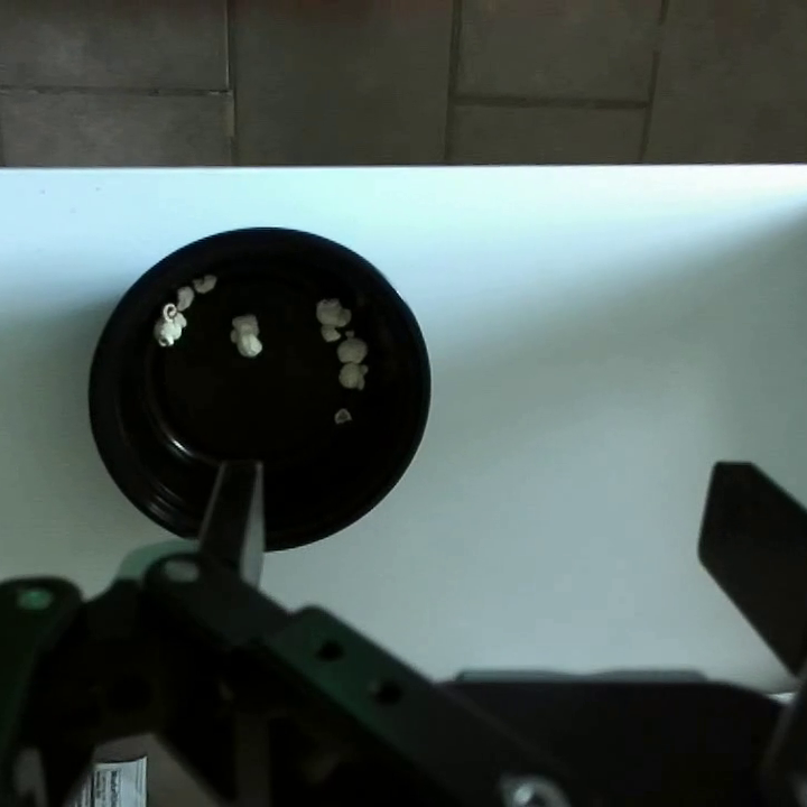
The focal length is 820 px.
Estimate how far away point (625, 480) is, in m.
0.554
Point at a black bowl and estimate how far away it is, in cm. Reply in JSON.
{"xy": [198, 407], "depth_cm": 47.8}
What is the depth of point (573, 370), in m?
0.517
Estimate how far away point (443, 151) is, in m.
1.165
